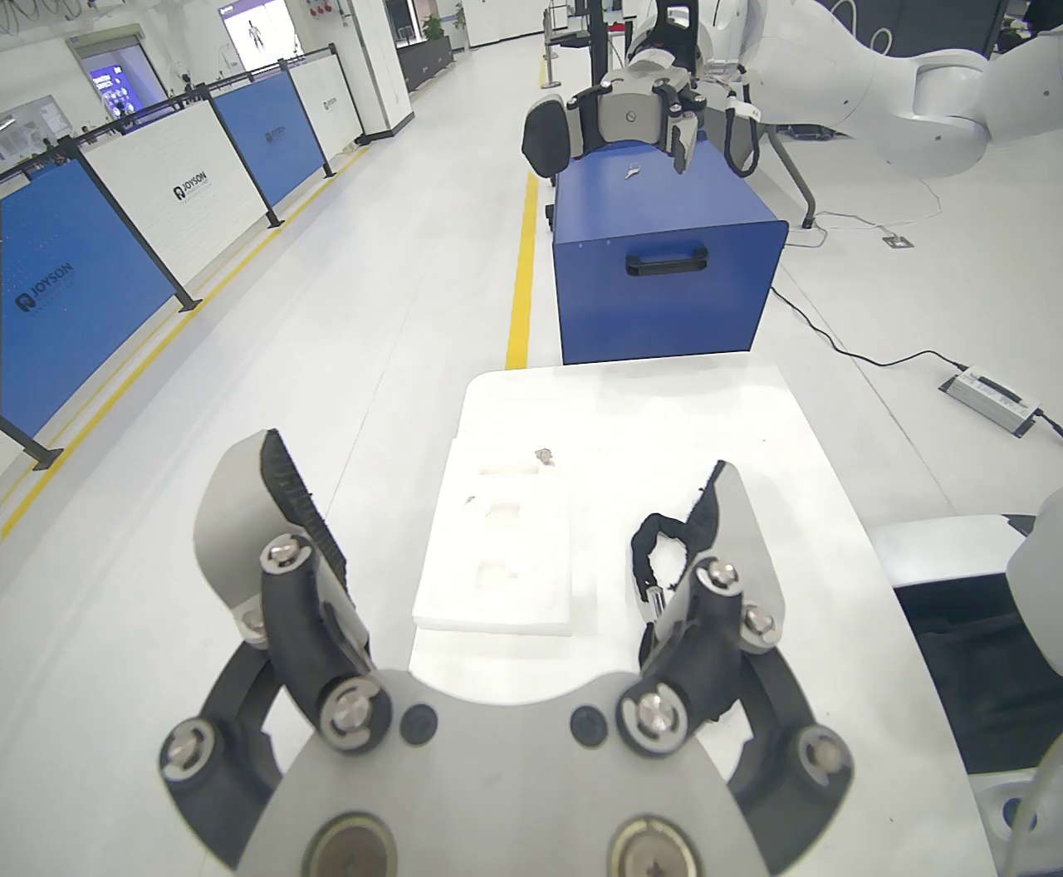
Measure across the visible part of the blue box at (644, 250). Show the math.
Physical size ≈ 40.2 cm
Edges: (554, 257), (784, 240)
Size in the image = sqrt((784 - 554)^2 + (257 - 240)^2) = 231 px
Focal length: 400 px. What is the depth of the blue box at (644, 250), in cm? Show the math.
Distance = focal length * physical size / size in the image = 400 * 40.2 / 231 = 69.6 cm
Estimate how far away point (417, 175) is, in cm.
388.6
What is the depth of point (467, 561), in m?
0.541
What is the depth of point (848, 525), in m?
0.516
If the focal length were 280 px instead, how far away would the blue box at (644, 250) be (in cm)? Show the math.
Distance = focal length * physical size / size in the image = 280 * 40.2 / 231 = 48.7 cm
